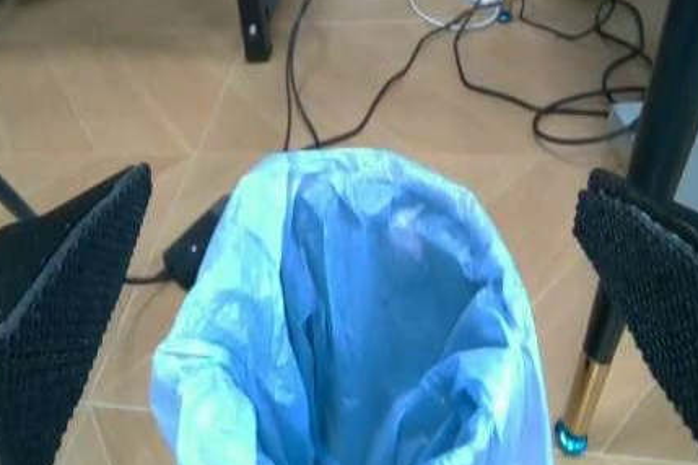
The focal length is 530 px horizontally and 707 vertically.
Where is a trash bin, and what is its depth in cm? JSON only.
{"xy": [347, 365], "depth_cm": 47.4}
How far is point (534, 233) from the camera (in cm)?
73.3
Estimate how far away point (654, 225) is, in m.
0.096
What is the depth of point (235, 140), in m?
0.949
